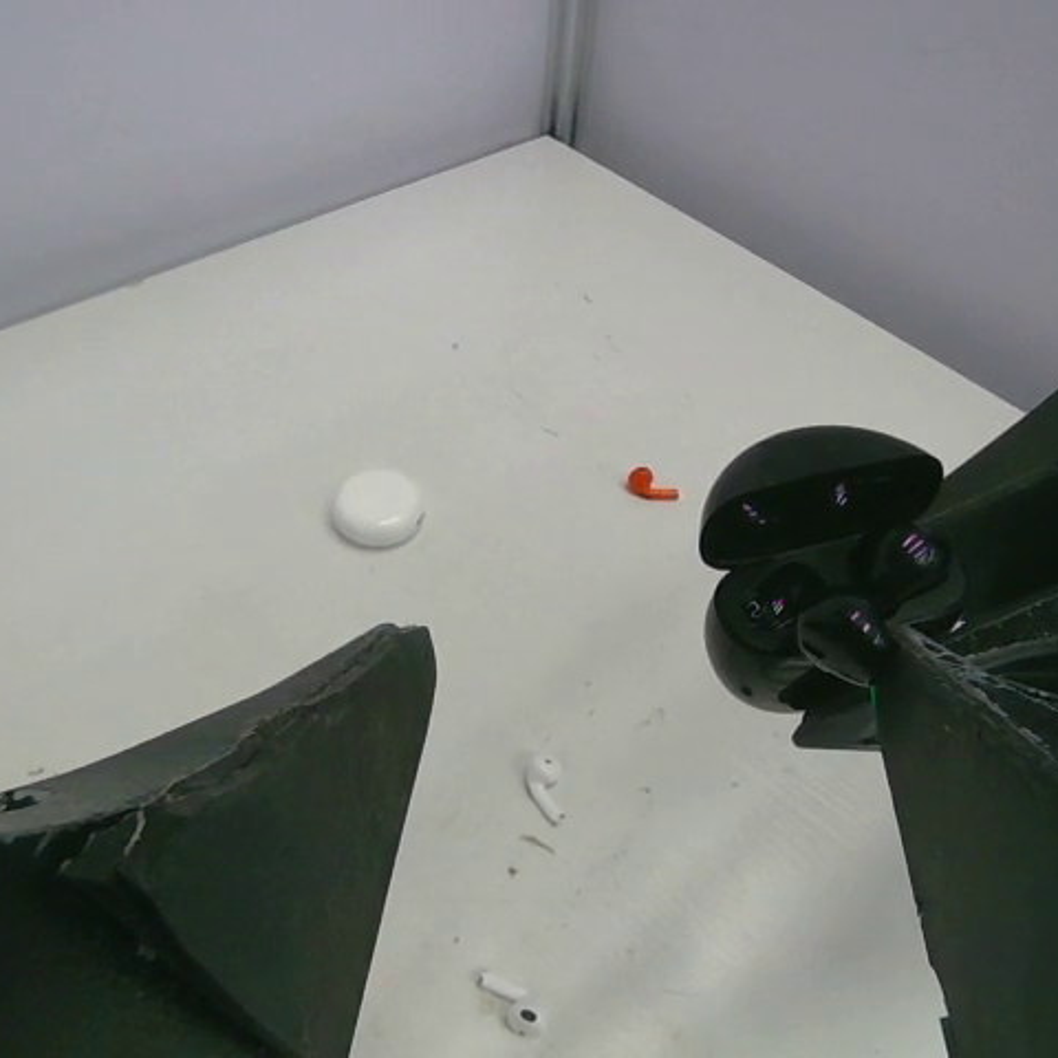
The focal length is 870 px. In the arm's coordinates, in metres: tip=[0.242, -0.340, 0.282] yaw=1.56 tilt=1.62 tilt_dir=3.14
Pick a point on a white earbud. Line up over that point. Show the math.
White earbud: pixel (541, 776)
Where the gripper would land: (534, 1023)
Gap right in the image ≈ -0.008 m
Gap up in the image ≈ 0.102 m
Image right, in the arm's axes = (cos(yaw), sin(yaw)) = (cos(1.56), sin(1.56)) = (0.011, 1.000)
Image up, in the arm's axes = (-sin(yaw), cos(yaw)) = (-1.000, 0.011)
Move = gap right · image right + gap up · image up = -0.008 · (0.011, 1.000) + 0.102 · (-1.000, 0.011) = (-0.102, -0.007) m
Goal = tip + move = (0.242, -0.340) + (-0.102, -0.007) = (0.140, -0.347) m
Length of the move = √((-0.102)² + (-0.007)²) = 0.102 m
Lined up to begin with (within 0.02 m)? 0.102 ≥ 0.02, so no
